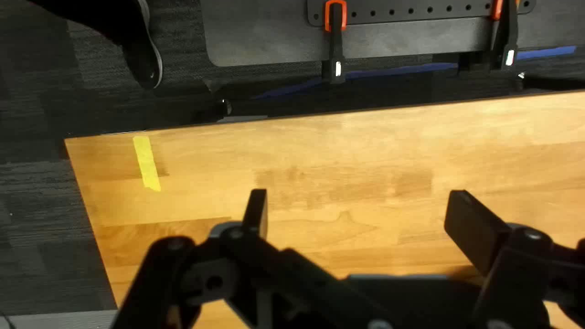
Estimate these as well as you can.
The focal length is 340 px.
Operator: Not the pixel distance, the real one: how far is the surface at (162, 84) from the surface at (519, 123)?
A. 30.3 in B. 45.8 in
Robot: B
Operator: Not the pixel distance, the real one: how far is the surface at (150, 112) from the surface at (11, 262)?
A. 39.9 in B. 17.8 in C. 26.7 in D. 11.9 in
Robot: A
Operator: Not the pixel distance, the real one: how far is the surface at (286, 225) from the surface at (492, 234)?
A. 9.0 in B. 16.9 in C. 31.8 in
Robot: B
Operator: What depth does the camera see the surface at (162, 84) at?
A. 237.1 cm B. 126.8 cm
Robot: B
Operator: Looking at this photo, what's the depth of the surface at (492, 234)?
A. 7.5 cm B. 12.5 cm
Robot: B
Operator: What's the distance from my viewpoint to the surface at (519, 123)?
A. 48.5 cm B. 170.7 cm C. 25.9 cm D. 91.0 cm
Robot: A
